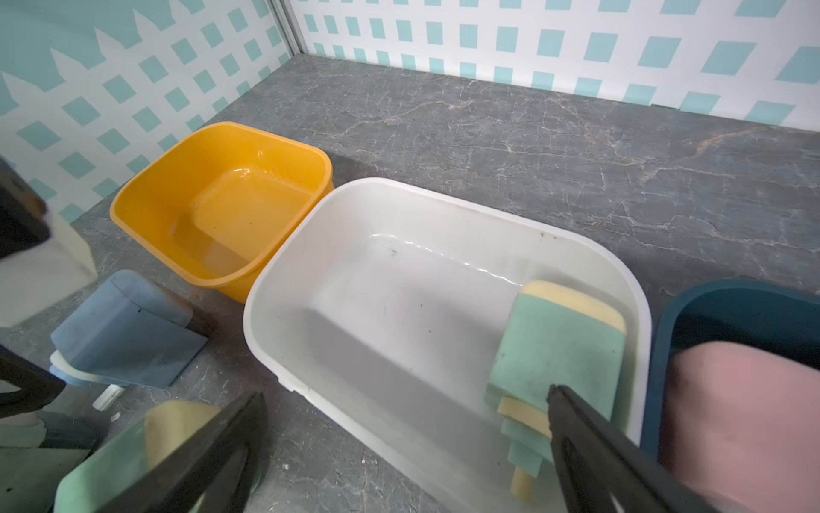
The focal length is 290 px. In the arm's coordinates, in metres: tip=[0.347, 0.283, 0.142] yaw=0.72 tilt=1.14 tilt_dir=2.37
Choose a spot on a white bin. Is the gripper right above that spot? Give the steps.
White bin: at (380, 300)
Spot straight below the gripper: (437, 451)
Gap right in the picture ≈ -0.045 m
Gap up in the picture ≈ 0.108 m
Picture right, in the arm's axes = (cos(yaw), sin(yaw)) = (cos(0.72), sin(0.72)) = (0.752, 0.659)
Picture up, in the arm's axes = (-sin(yaw), cos(yaw)) = (-0.659, 0.752)
Move = gap right * picture right + gap up * picture up = -0.045 * (0.752, 0.659) + 0.108 * (-0.659, 0.752) = (-0.105, 0.052) m
Goal = tip + move = (0.347, 0.283) + (-0.105, 0.052) = (0.242, 0.335) m
Length of the move = sqrt((-0.105)^2 + 0.052^2) = 0.117 m
Lined up (within 0.02 m)? 0.117 >= 0.02, so no
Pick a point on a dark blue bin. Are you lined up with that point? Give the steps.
Dark blue bin: at (721, 308)
Spot straight below the gripper: (437, 451)
Gap right in the picture ≈ 0.172 m
Gap up in the picture ≈ 0.058 m
Picture right, in the arm's axes = (cos(yaw), sin(yaw)) = (cos(0.72), sin(0.72)) = (0.752, 0.659)
Picture up, in the arm's axes = (-sin(yaw), cos(yaw)) = (-0.659, 0.752)
Move = gap right * picture right + gap up * picture up = 0.172 * (0.752, 0.659) + 0.058 * (-0.659, 0.752) = (0.091, 0.157) m
Goal = tip + move = (0.347, 0.283) + (0.091, 0.157) = (0.438, 0.440) m
Length of the move = sqrt(0.091^2 + 0.157^2) = 0.181 m
Lined up (within 0.02 m)? 0.181 >= 0.02, so no
